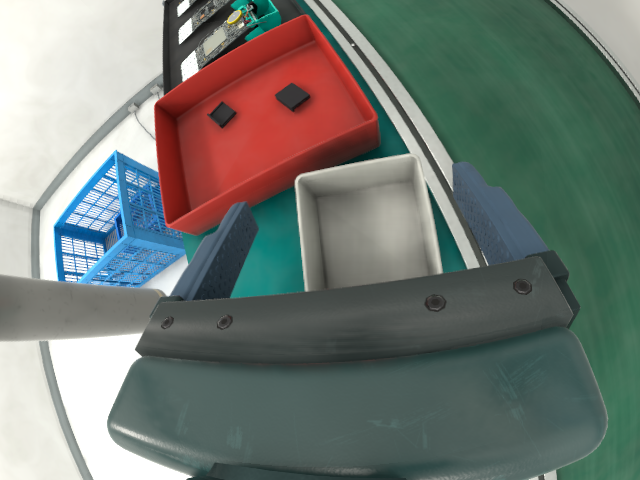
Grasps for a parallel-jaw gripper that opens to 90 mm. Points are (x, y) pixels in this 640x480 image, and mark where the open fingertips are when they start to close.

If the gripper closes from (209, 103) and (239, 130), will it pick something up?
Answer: No

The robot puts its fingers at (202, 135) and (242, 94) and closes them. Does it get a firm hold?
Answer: Yes

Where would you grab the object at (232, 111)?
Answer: [[215, 104], [230, 128]]

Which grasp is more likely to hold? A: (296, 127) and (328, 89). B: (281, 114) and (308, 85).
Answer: B

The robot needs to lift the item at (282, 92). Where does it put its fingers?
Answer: [[276, 113], [309, 83]]

